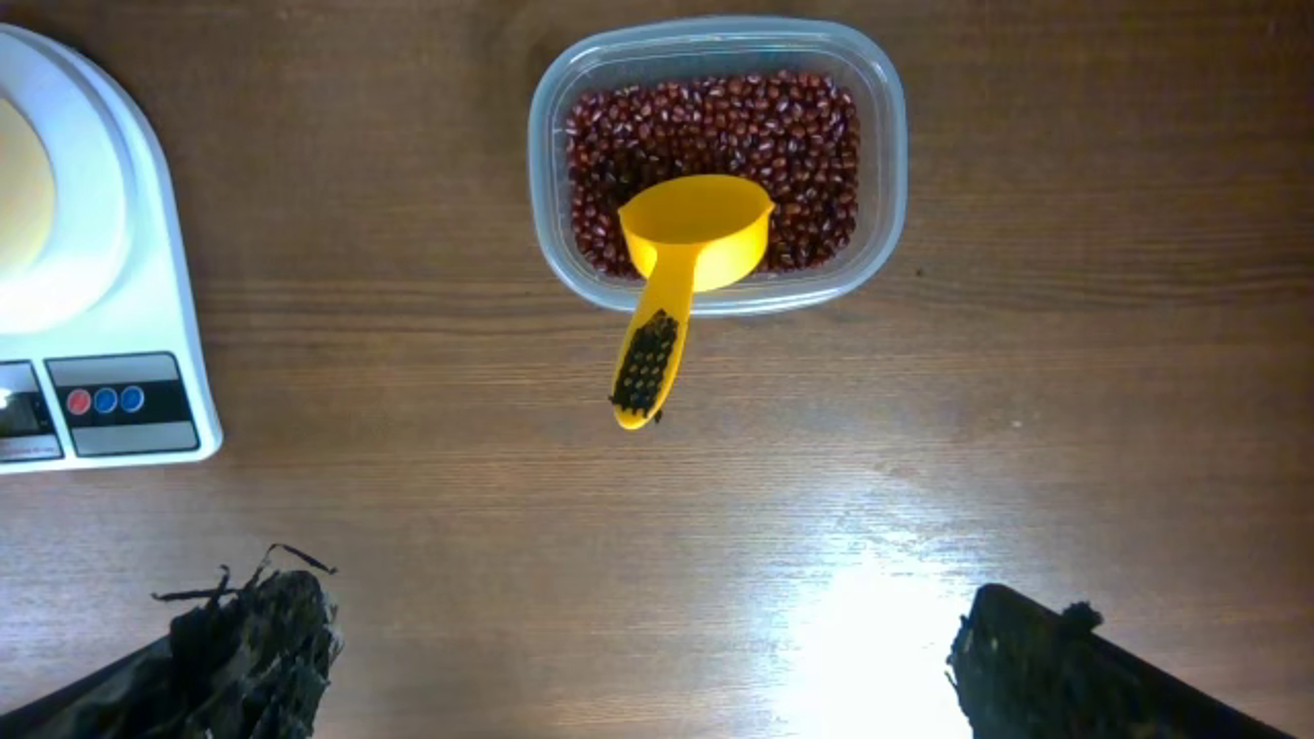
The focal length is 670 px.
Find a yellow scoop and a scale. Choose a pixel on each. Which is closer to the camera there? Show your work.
Yellow scoop: at (694, 218), depth: about 28.2 cm
Scale: at (107, 403), depth: about 34.9 cm
Comparison: 28.2 < 34.9
Answer: yellow scoop
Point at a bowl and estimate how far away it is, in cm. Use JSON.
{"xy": [727, 44], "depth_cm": 27.8}
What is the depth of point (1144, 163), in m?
0.356
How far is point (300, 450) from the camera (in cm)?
37.5
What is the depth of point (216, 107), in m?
0.344
